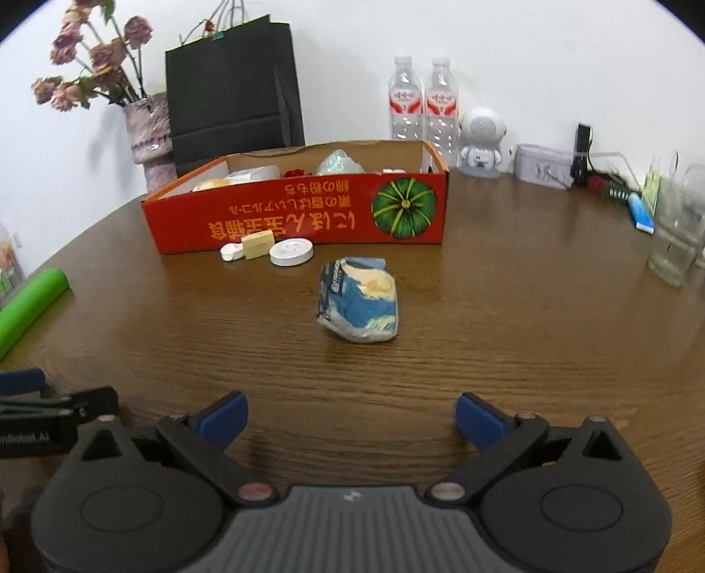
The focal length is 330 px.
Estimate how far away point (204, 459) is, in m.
0.06
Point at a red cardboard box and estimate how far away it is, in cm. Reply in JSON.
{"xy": [308, 211], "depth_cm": 29.2}
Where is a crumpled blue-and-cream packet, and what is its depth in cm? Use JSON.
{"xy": [359, 302], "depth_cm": 20.8}
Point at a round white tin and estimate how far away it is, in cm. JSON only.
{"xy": [291, 252], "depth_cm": 28.9}
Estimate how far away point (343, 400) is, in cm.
17.0
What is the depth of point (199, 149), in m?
0.53
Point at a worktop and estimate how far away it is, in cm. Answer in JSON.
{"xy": [484, 352], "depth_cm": 18.9}
